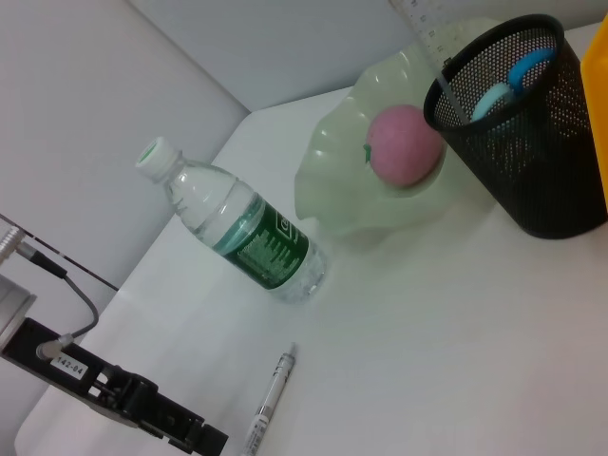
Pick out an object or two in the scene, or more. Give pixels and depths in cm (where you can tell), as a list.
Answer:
- black mesh holder [533, 142]
- bottle [237, 235]: 45.1 cm
- green plate [328, 180]: 51.9 cm
- pen [272, 400]: 43.0 cm
- white counter [457, 322]: 35.8 cm

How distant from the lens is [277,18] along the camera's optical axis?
69.5 cm

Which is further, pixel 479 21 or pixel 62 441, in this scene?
pixel 62 441

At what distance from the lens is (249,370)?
1.595ft

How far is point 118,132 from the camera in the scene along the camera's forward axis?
848 mm

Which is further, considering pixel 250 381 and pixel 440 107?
pixel 250 381

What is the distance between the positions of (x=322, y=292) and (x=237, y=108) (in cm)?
54.6

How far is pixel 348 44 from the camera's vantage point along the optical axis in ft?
2.19

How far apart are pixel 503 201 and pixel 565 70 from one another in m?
0.09

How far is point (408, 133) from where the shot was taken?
17.60 inches

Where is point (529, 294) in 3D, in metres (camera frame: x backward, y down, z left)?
(-0.334, 0.037, -0.126)

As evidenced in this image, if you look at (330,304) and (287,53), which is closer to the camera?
(330,304)

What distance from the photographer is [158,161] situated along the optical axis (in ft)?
1.40

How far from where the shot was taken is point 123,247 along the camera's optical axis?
87.7 cm

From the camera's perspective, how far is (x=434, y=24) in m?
0.34

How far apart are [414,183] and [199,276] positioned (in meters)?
0.32

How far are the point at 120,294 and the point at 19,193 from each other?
0.19 m

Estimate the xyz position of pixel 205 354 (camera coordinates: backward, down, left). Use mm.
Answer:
(-555, 120, 100)
